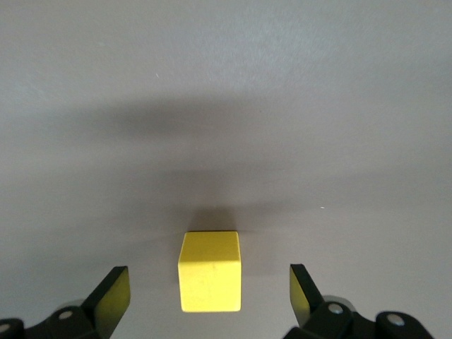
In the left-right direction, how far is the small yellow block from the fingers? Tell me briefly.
Something like 0.3 cm left.

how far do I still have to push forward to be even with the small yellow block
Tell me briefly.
Approximately 4.3 cm.

